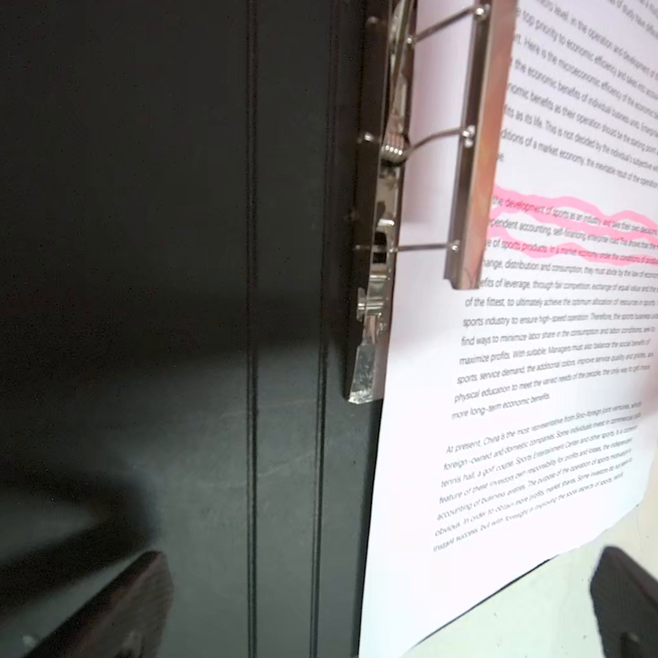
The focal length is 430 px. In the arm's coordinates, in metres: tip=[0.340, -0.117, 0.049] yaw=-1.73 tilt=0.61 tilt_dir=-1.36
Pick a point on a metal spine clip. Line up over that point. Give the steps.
Metal spine clip: pixel (384, 146)
Where the gripper would land: (294, 493)
Gap right in the picture ≈ 0.026 m
Gap up in the picture ≈ 0.090 m
Picture right, in the arm's axes = (cos(yaw), sin(yaw)) = (cos(-1.73), sin(-1.73)) = (-0.159, -0.987)
Picture up, in the arm's axes = (-sin(yaw), cos(yaw)) = (0.987, -0.159)
Move = gap right · picture right + gap up · picture up = 0.026 · (-0.159, -0.987) + 0.090 · (0.987, -0.159) = (0.085, -0.040) m
New position = tip + move = (0.340, -0.117) + (0.085, -0.040) = (0.425, -0.157) m
Distance to move = √(0.085² + (-0.040)²) = 0.094 m
Lined up to begin with (within 0.02 m)? 0.094 ≥ 0.02, so no
